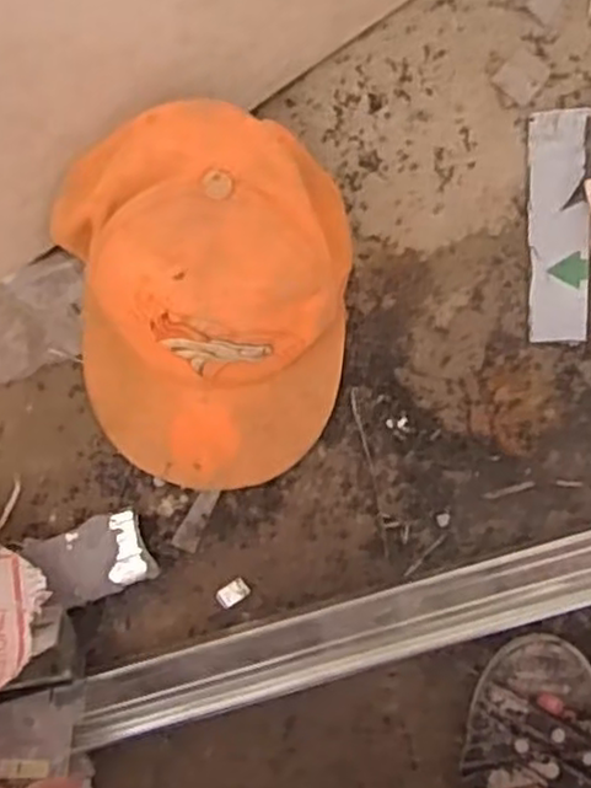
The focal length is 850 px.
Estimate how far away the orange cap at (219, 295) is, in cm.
54.5
